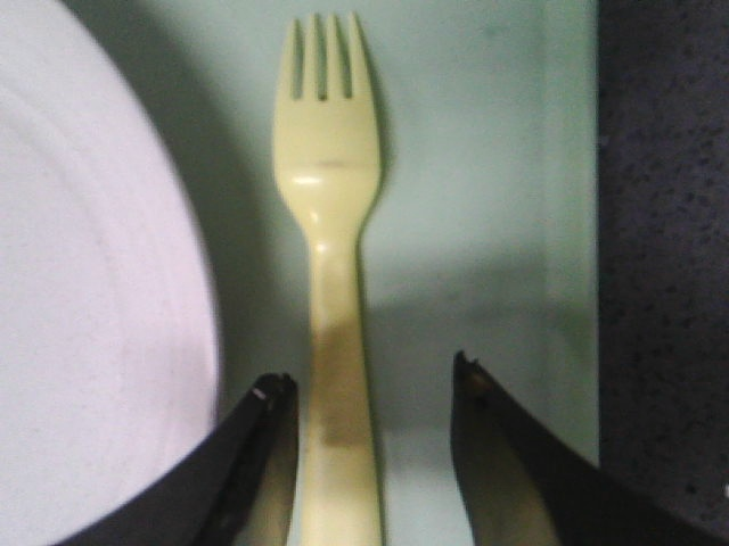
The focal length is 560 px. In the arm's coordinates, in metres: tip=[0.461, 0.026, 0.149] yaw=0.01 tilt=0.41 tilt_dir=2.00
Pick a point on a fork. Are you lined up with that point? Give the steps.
Fork: pixel (325, 124)
Going straight down, the gripper lands at: (396, 380)
Gap right in the image ≈ -0.015 m
Gap up in the image ≈ 0.067 m
Image right, in the arm's axes = (cos(yaw), sin(yaw)) = (cos(0.01), sin(0.01)) = (1.000, 0.010)
Image up, in the arm's axes = (-sin(yaw), cos(yaw)) = (-0.010, 1.000)
Move = gap right · image right + gap up · image up = -0.015 · (1.000, 0.010) + 0.067 · (-0.010, 1.000) = (-0.016, 0.067) m
Goal = tip + move = (0.461, 0.026) + (-0.016, 0.067) = (0.445, 0.093) m
Length of the move = √((-0.016)² + 0.067²) = 0.069 m
Lined up (within 0.02 m)? 0.069 ≥ 0.02, so no
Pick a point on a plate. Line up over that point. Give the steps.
Plate: pixel (109, 334)
Going straight down, the gripper lands at: (396, 380)
Gap right in the image ≈ -0.079 m
Gap up in the image ≈ 0.014 m
Image right, in the arm's axes = (cos(yaw), sin(yaw)) = (cos(0.01), sin(0.01)) = (1.000, 0.010)
Image up, in the arm's axes = (-sin(yaw), cos(yaw)) = (-0.010, 1.000)
Move = gap right · image right + gap up · image up = -0.079 · (1.000, 0.010) + 0.014 · (-0.010, 1.000) = (-0.079, 0.013) m
Goal = tip + move = (0.461, 0.026) + (-0.079, 0.013) = (0.382, 0.039) m
Length of the move = √((-0.079)² + 0.013²) = 0.080 m
Lined up before the move (within 0.02 m)? 0.080 ≥ 0.02, so no
